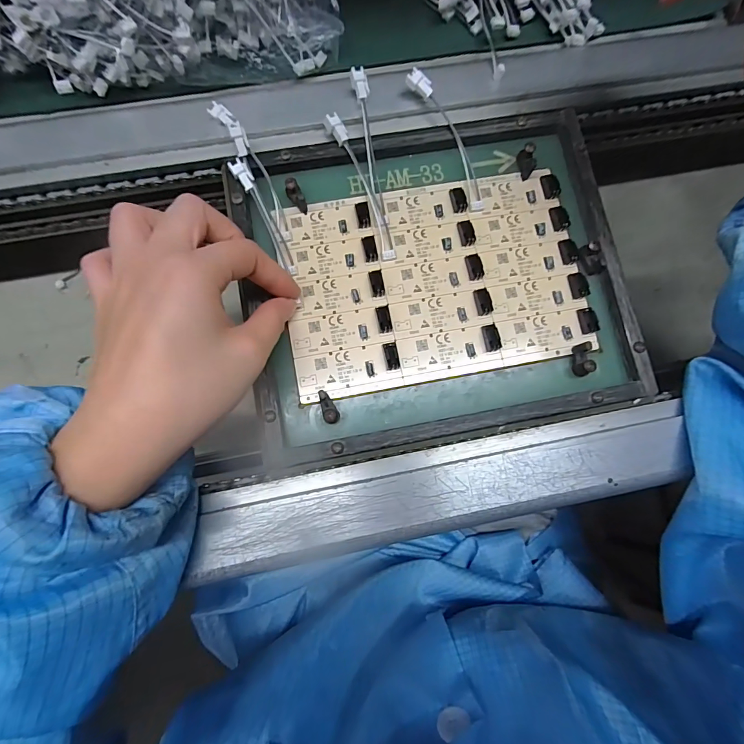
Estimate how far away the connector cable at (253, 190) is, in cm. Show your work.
Edges: (235, 159), (293, 275)
Real size: about 8.3 cm
Size in the image = sqrt((293 - 235)^2 + (275 - 159)^2) = 130 px
Focal length: about 380 px
Distance from the camera = focal length * real size / size in the image = 380 * 8.3 / 130 = 24.3 cm
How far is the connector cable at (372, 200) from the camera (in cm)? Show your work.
Edges: (330, 114), (392, 259)
Real size: about 10.2 cm
Size in the image = sqrt((392 - 330)^2 + (259 - 114)^2) = 158 px
Distance from the camera = focal length * real size / size in the image = 380 * 10.2 / 158 = 24.5 cm
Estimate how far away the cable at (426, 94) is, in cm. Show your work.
Edges: (412, 69), (483, 208)
Real size: about 10.4 cm
Size in the image = sqrt((483 - 412)^2 + (208 - 69)^2) = 156 px
Distance from the camera = focal length * real size / size in the image = 380 * 10.4 / 156 = 25.3 cm
